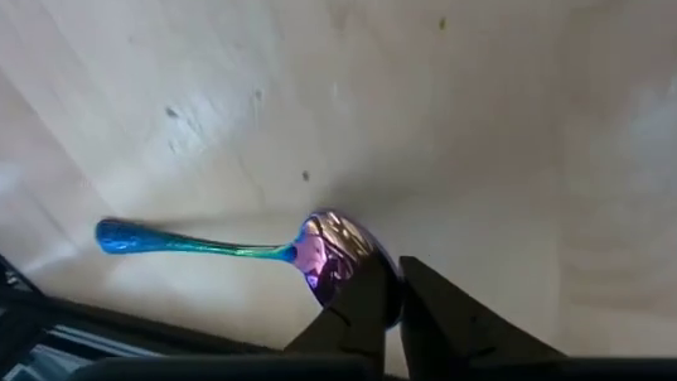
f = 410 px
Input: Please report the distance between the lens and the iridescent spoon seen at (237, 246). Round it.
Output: 6 in
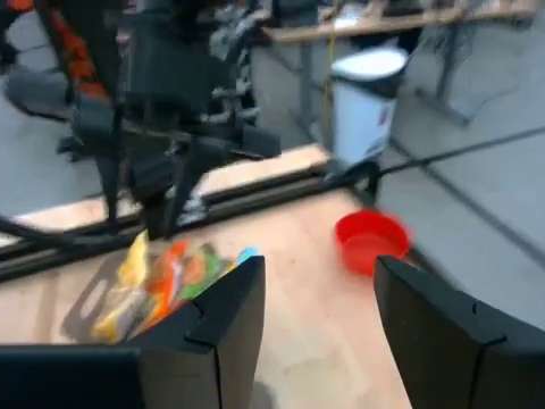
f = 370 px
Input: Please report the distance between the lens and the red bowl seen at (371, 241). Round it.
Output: 24 in
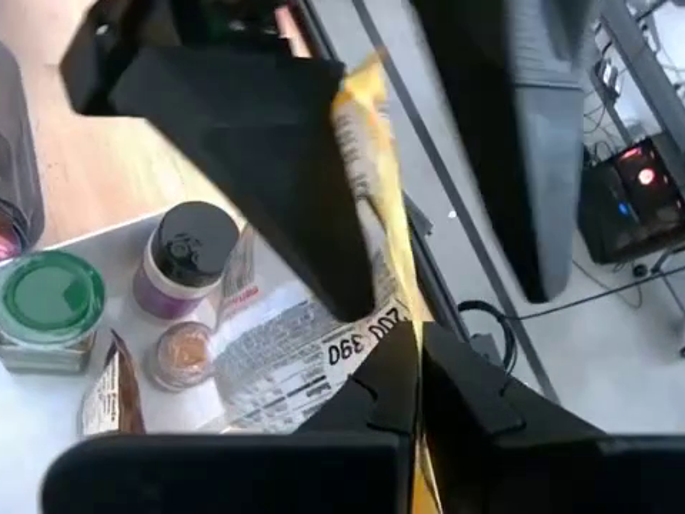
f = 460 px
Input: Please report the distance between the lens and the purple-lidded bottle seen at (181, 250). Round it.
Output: 10 in
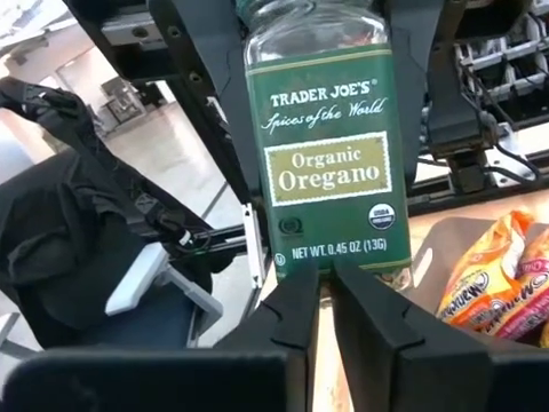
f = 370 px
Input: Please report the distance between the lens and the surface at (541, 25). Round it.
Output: 67 in
